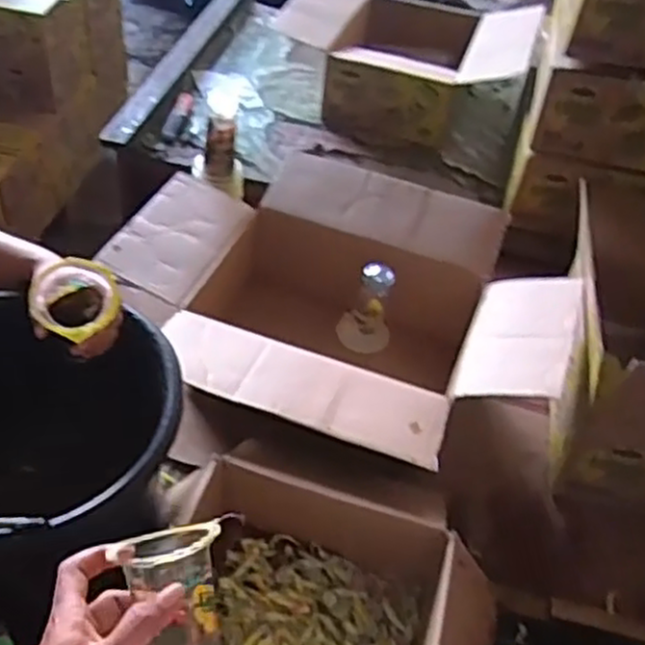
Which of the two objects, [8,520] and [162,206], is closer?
[8,520]

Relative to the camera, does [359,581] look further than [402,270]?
No

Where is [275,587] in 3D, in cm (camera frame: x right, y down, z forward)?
(-4.8, 27.1, 74.9)

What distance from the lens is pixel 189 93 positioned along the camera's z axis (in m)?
1.375

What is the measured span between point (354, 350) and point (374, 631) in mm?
413

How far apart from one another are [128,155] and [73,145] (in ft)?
2.781

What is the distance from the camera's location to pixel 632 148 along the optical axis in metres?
1.076

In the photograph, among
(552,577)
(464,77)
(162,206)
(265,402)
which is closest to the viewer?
(265,402)

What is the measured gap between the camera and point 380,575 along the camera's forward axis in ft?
2.575

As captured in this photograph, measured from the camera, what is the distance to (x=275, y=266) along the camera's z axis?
104.9 centimetres

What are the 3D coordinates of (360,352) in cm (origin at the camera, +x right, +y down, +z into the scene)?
(5.3, 4.3, 104.3)

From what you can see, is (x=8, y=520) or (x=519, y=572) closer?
(x=8, y=520)

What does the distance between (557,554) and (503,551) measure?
60 millimetres

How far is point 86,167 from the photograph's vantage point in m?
2.066

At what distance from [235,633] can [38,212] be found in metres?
1.439

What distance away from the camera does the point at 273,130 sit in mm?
1331

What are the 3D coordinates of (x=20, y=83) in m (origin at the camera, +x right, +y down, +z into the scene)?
(-0.739, -0.586, 1.807)

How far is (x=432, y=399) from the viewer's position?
0.805 meters

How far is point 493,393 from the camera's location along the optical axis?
31.81 inches

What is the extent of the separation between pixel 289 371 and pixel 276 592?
0.231 m

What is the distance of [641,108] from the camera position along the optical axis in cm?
104.3

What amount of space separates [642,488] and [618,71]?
56.0 centimetres

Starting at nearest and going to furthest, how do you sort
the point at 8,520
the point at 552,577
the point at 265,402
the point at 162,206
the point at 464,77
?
the point at 8,520 → the point at 265,402 → the point at 552,577 → the point at 162,206 → the point at 464,77
